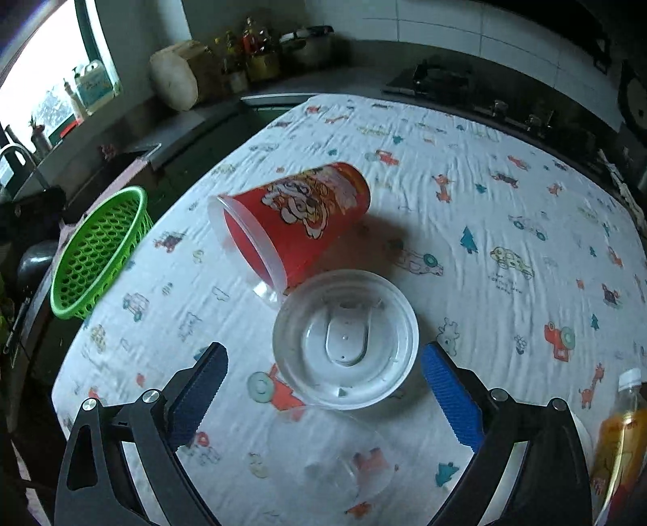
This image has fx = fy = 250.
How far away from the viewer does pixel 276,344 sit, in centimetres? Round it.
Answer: 16
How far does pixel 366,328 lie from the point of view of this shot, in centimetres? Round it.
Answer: 17
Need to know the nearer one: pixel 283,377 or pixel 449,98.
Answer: pixel 283,377
